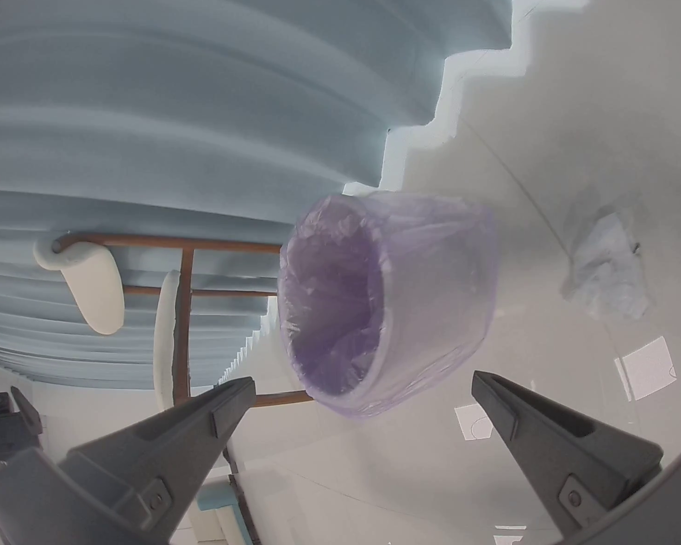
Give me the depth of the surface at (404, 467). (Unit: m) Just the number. 0.422
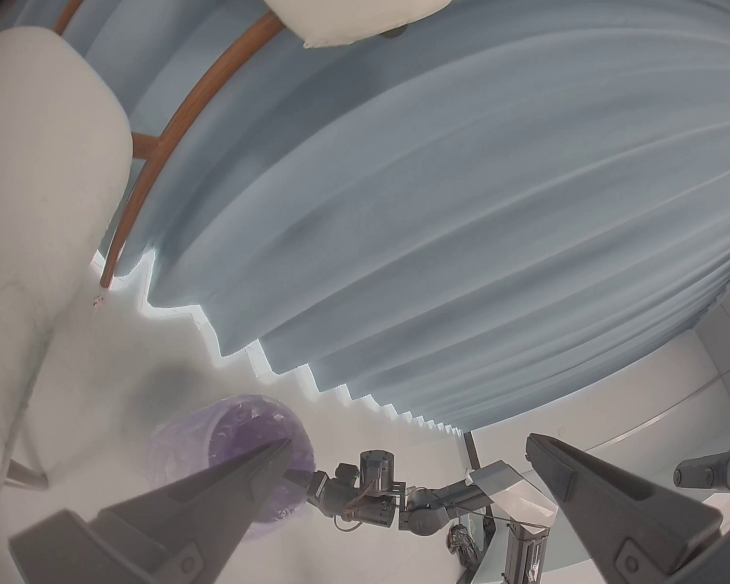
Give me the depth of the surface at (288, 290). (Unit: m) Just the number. 0.500
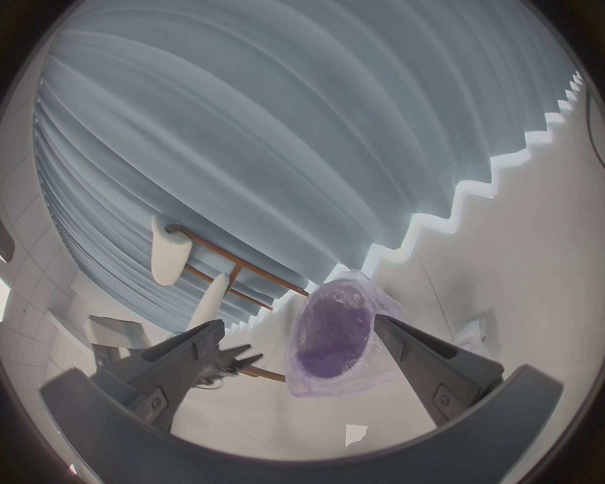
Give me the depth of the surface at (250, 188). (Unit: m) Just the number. 0.411
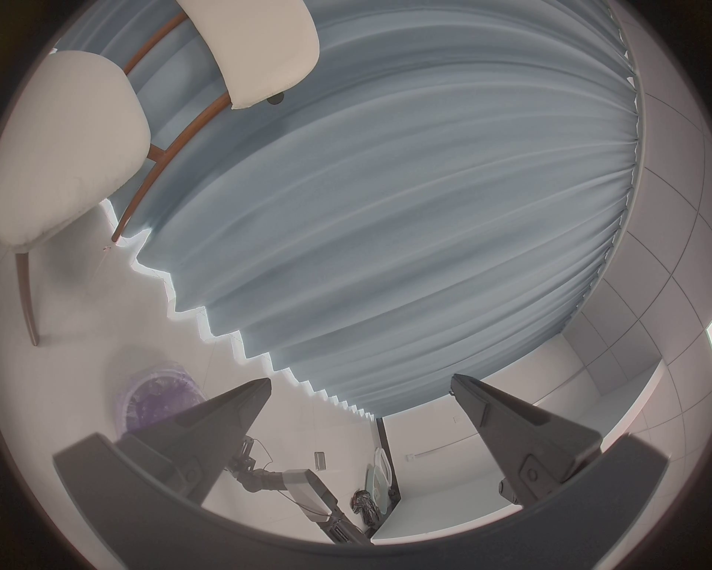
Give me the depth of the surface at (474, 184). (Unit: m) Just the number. 0.513
